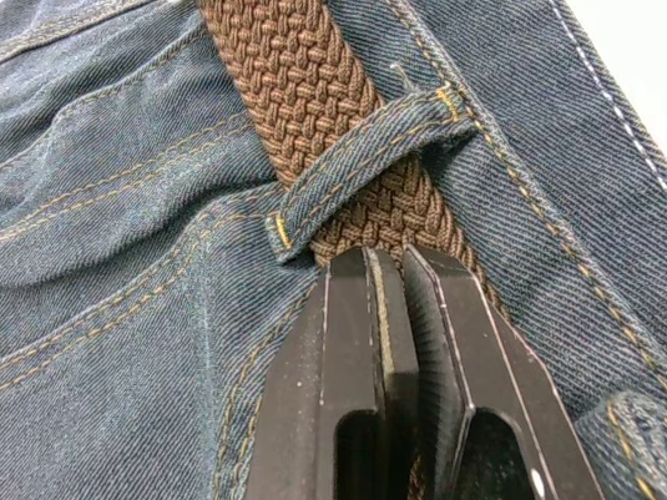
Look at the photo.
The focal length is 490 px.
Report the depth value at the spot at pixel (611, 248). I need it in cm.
9.3 cm.
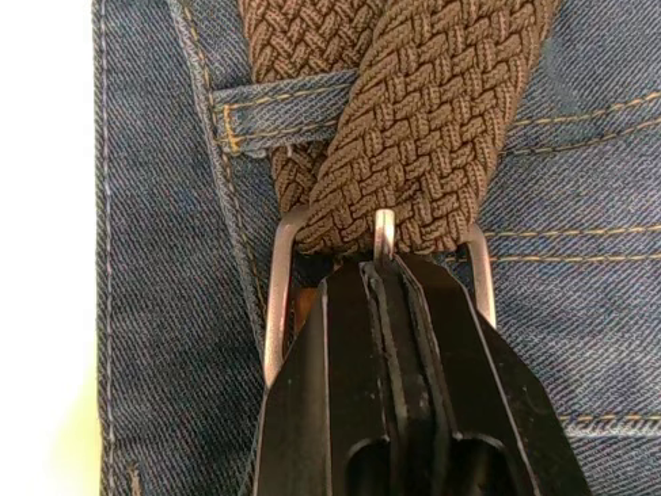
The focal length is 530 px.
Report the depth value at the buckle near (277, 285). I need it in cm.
9.4 cm.
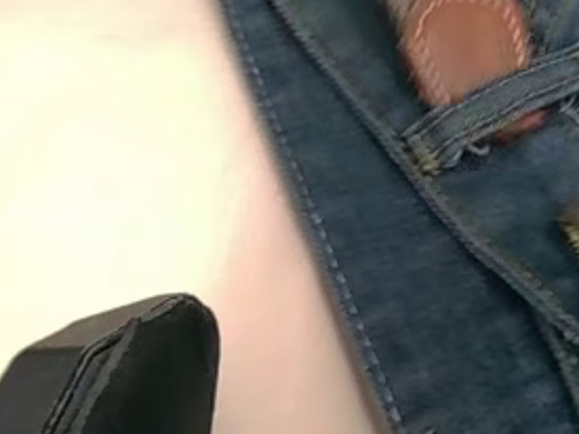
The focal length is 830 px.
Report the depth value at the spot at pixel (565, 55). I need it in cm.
18.7 cm.
